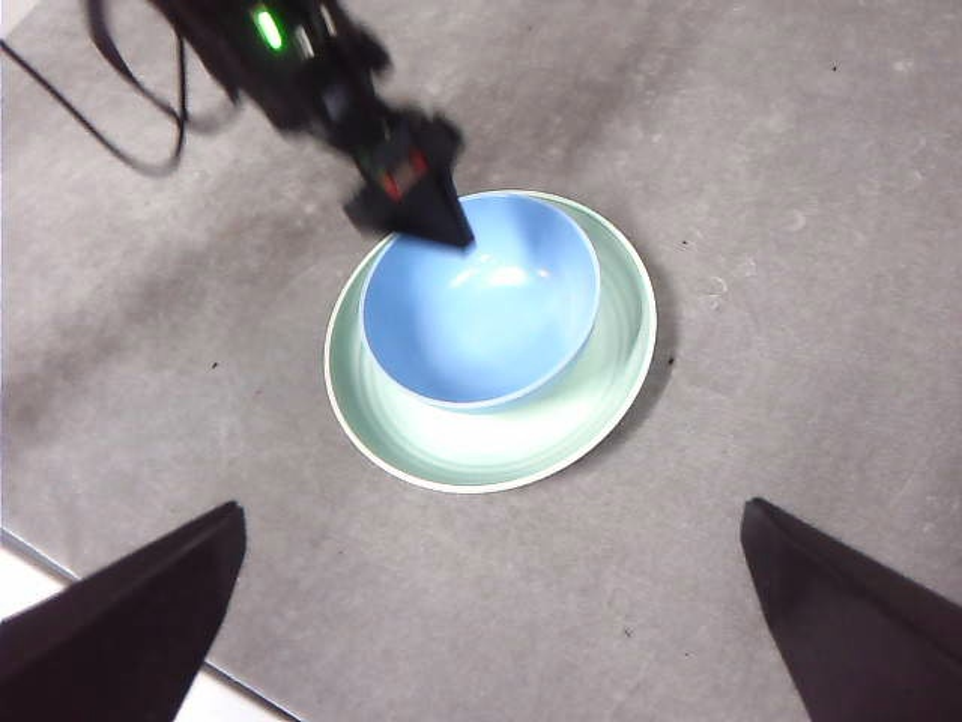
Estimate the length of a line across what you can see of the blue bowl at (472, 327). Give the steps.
Actual size ≈ 13.5 cm
Edge pixels: (377, 360), (589, 244)
Size in pixels = √((589 - 377)² + (360 - 244)²) = 242 px
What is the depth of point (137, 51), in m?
0.648
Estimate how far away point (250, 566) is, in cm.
39.3
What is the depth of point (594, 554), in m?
0.353
